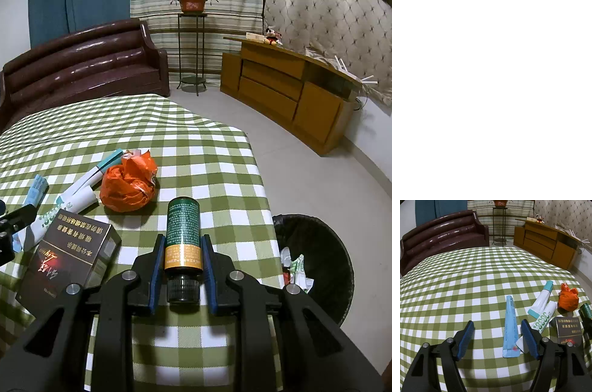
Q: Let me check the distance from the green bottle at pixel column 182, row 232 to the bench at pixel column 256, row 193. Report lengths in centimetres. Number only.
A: 8.2
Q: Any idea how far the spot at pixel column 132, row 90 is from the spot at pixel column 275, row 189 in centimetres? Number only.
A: 146.3
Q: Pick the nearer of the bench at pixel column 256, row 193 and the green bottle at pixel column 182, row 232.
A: green bottle
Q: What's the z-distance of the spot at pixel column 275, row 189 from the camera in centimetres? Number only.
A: 94.1
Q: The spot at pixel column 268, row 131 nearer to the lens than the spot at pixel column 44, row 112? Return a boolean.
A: false
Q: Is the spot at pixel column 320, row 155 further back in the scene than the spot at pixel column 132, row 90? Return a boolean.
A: false
